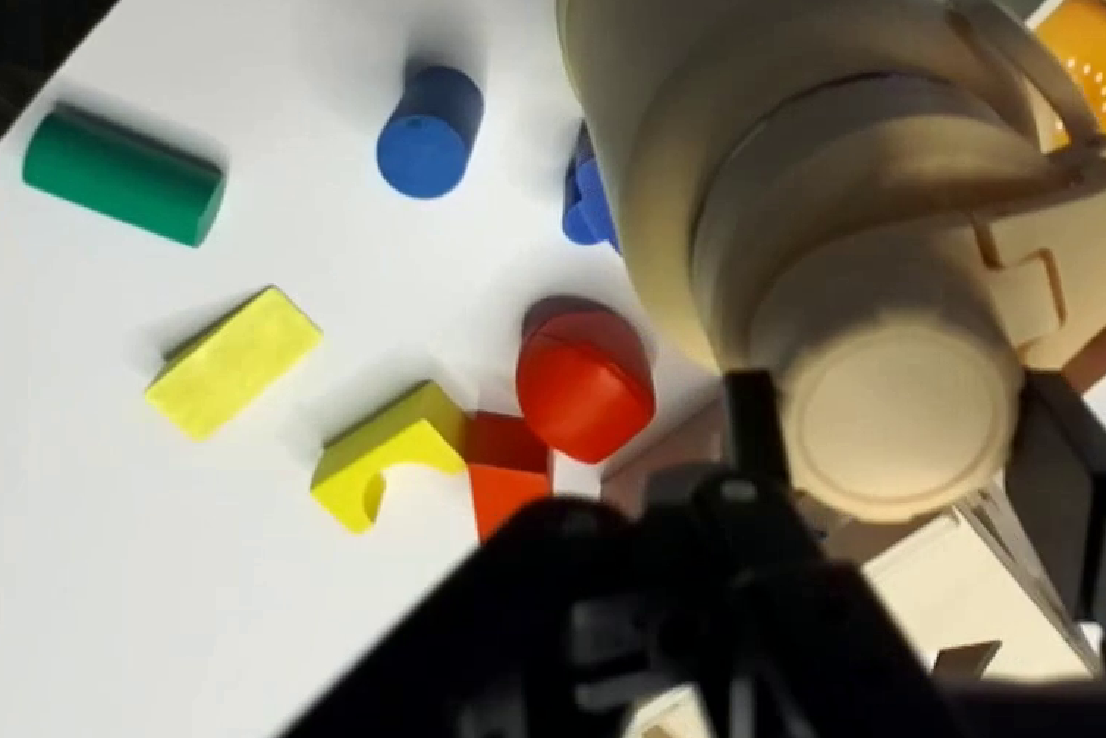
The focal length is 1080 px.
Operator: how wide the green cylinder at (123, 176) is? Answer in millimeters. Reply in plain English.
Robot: Best guess: 33 millimetres.
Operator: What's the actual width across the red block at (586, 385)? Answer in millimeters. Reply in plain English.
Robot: About 54 millimetres across.
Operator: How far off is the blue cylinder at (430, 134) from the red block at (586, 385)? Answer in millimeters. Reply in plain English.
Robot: I get 118 millimetres.
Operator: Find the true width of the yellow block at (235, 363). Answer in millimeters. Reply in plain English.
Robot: 35 millimetres, roughly.
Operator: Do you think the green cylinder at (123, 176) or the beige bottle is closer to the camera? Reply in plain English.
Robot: The beige bottle, I think.
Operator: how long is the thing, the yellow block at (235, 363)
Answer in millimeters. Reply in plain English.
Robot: That's around 71 millimetres.
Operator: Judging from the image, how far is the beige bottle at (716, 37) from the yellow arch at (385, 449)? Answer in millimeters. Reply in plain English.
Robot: My estimate is 291 millimetres.
